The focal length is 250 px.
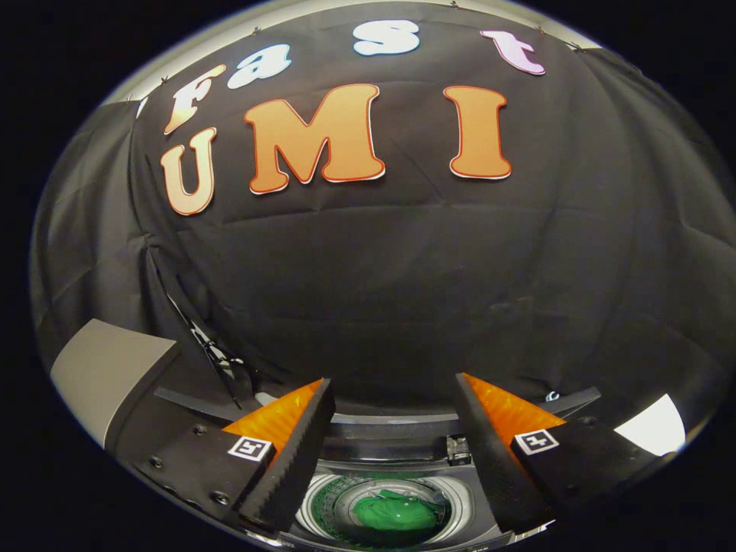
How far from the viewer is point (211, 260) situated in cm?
79.3

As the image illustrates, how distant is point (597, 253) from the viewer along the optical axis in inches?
20.83

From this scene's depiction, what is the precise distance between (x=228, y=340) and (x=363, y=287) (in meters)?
0.832

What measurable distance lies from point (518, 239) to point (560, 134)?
404 millimetres

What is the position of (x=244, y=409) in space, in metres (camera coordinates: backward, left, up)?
(-1.090, 0.711, -0.830)

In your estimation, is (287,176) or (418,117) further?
(287,176)

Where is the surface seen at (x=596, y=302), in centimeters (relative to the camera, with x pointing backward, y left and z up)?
(-57.2, -75.1, -9.1)

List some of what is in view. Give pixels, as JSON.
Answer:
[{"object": "raised lid", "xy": [105, 368]}, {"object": "washing machine", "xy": [385, 441]}, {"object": "drum", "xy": [331, 502]}, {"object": "bright green garment", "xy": [394, 512]}]

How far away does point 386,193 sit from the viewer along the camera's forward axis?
23.14 inches

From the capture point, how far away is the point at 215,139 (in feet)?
1.829

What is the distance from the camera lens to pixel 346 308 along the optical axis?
0.764 metres

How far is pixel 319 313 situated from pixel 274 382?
76.5cm

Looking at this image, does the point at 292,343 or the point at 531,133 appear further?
the point at 292,343

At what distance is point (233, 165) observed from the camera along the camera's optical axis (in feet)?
1.954

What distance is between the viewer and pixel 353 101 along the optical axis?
1.581ft

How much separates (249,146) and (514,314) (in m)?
0.984

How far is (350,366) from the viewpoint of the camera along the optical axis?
889 mm

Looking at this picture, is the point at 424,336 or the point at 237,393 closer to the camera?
the point at 424,336
